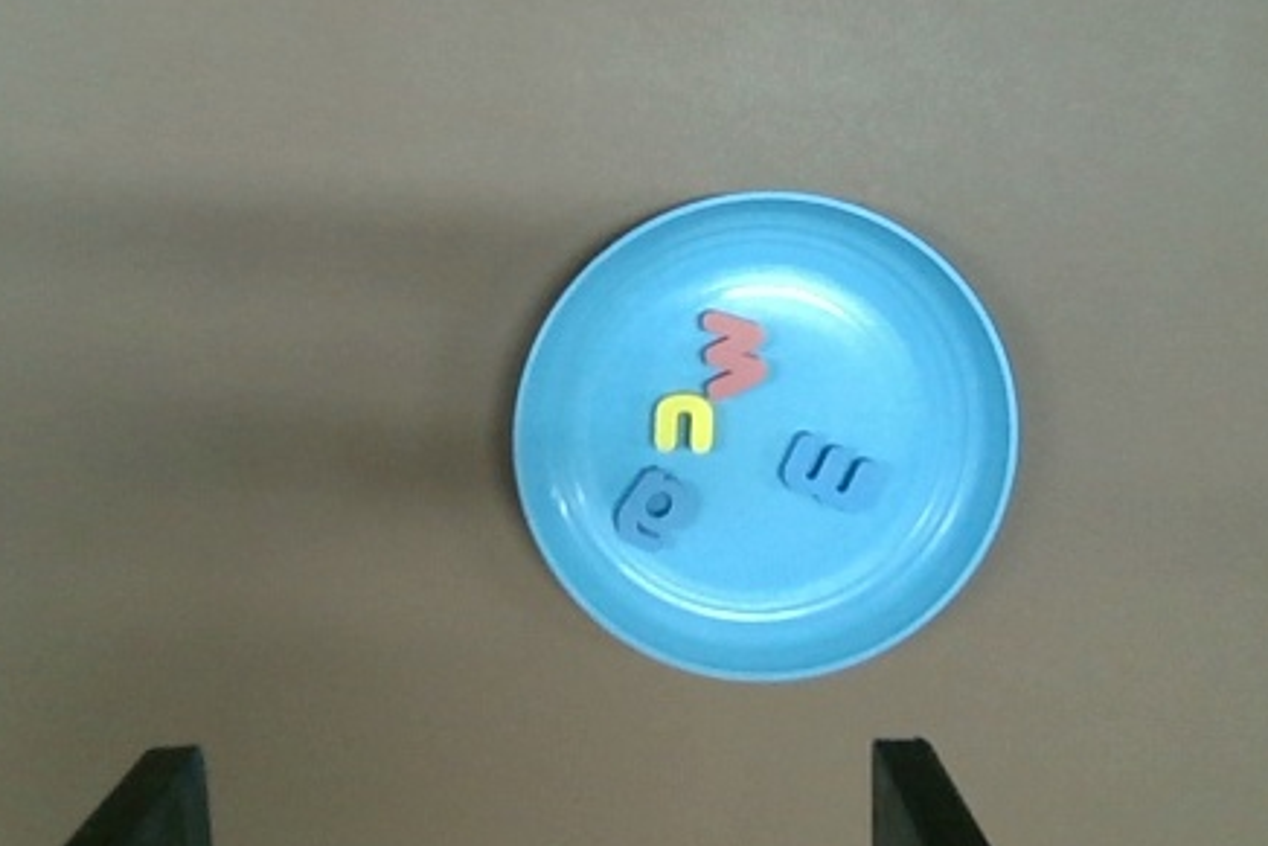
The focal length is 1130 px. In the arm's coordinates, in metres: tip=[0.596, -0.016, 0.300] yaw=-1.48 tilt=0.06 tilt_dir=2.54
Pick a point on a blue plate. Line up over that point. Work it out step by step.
Blue plate: at (769, 408)
Spot straight below the gripper: (609, 378)
Error right in the image ≈ 0.065 m
Error up in the image ≈ -0.014 m
Image right, in the arm's axes = (cos(yaw), sin(yaw)) = (cos(-1.48), sin(-1.48)) = (0.091, -0.996)
Image up, in the arm's axes = (-sin(yaw), cos(yaw)) = (0.996, 0.091)
Move = error right × image right + error up × image up = 0.065 × (0.091, -0.996) + (-0.014) × (0.996, 0.091) = (-0.008, -0.066) m
Target = tip + move = (0.596, -0.016) + (-0.008, -0.066) = (0.588, -0.082) m
Distance to move = √((-0.008)² + (-0.066)²) = 0.066 m
Lined up already (within 0.02 m)? 0.066 ≥ 0.02, so no
